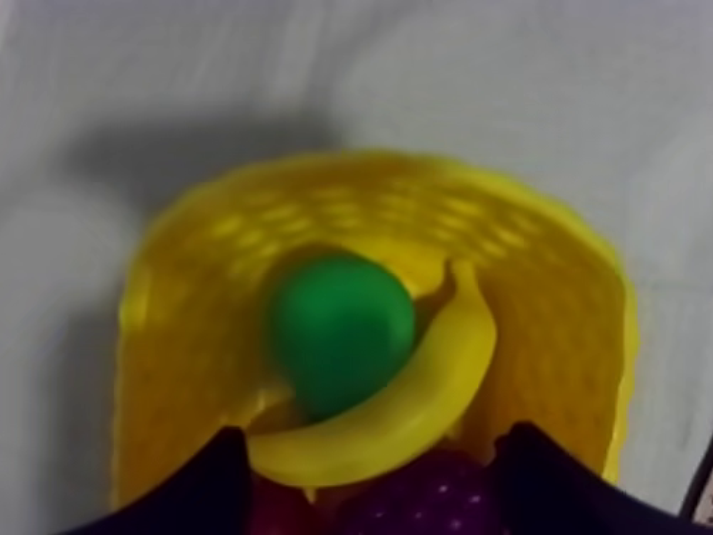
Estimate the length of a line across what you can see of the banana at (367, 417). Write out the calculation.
True size ≈ 12.5 cm
Opposite edges: (290, 484), (490, 312)
Size in the image = √((490 - 290)² + (484 - 312)²) = 264 px
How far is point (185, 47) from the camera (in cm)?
31.3
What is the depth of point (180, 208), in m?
0.202
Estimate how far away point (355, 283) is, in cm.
24.8
